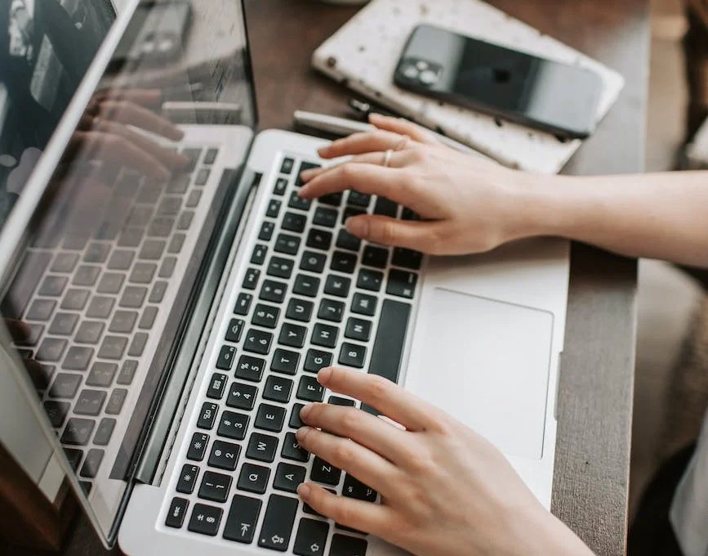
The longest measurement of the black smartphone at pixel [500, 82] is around 14 cm.
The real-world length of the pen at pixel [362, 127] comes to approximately 14 cm.
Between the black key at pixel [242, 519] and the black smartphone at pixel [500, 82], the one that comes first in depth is the black key.
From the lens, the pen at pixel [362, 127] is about 72 cm away.
